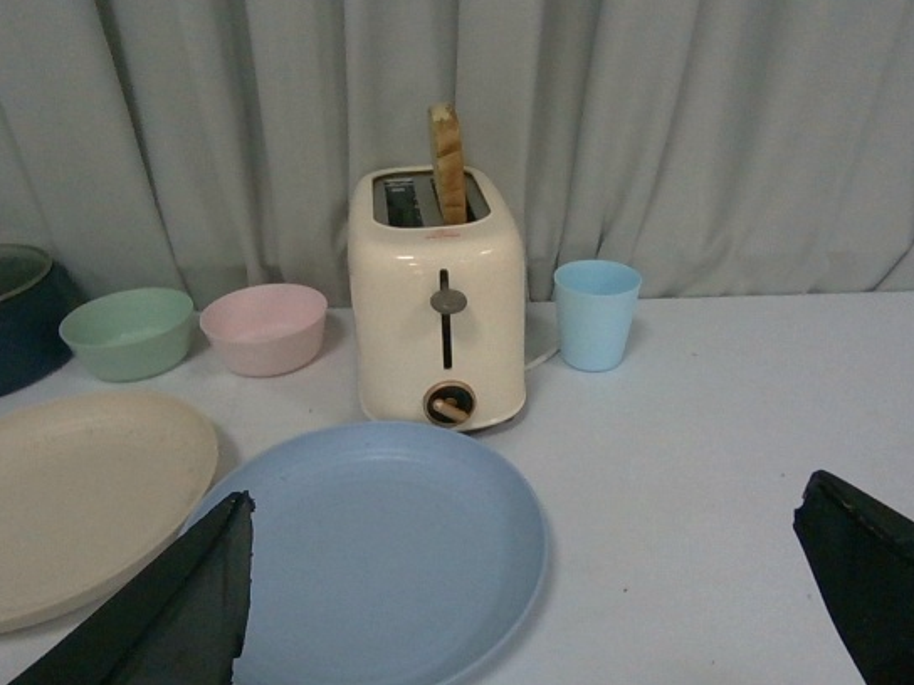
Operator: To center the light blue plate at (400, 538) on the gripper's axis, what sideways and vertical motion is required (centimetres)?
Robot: 3.8 to the left, 26.1 down
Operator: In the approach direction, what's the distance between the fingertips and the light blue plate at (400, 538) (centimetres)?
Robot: 24.2
